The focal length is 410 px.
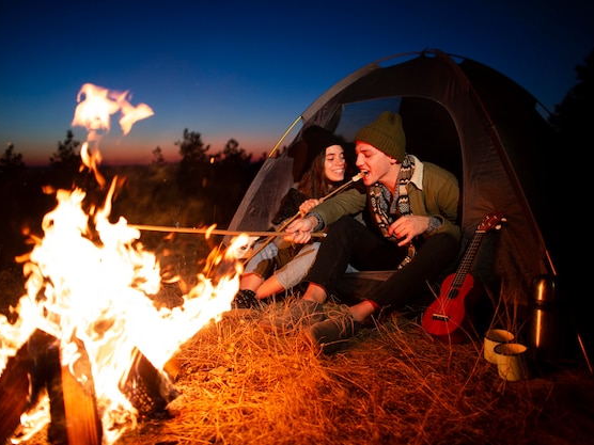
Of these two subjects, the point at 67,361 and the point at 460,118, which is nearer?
the point at 67,361

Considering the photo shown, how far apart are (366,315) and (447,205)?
41.0 inches

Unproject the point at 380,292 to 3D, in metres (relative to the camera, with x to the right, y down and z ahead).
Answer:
(0.56, 0.47, 2.75)

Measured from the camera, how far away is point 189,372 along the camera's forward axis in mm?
2454

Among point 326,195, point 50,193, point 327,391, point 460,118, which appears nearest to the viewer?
point 327,391

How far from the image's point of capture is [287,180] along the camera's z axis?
184 inches

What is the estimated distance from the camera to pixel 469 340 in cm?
266

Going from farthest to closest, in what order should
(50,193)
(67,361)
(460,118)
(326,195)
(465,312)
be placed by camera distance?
(50,193) > (326,195) > (460,118) > (465,312) > (67,361)

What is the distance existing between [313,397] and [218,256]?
7.91ft

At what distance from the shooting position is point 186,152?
13.0 meters

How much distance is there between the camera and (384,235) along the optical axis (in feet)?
10.8

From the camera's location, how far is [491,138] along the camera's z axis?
2835mm

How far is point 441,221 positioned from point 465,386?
122 cm

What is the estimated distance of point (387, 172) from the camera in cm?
321

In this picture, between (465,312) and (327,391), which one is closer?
(327,391)

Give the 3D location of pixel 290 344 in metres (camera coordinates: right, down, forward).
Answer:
(-0.04, 0.75, 2.52)

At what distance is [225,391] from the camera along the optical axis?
7.22 feet

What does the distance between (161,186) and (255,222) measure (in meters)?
6.46

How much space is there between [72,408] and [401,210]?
2.43 m

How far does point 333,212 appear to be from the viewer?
3447 mm

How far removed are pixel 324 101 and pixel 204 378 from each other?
325 cm

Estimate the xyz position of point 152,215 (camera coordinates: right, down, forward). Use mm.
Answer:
(-2938, -152, 8282)
